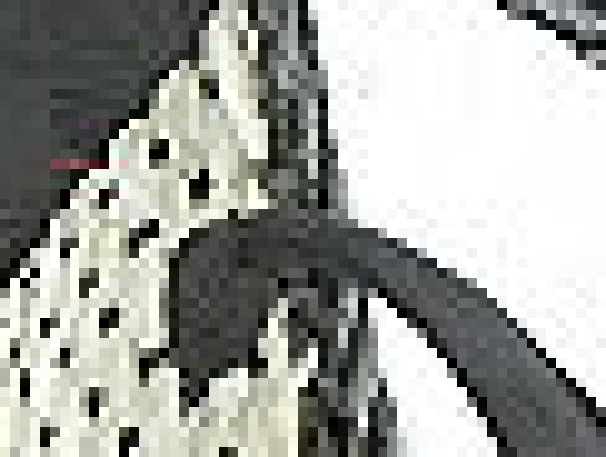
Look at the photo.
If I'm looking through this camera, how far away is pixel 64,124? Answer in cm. 92.5 centimetres
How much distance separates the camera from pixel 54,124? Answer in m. 0.919 metres
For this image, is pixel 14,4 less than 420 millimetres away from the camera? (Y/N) N
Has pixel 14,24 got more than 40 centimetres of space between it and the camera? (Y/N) Y
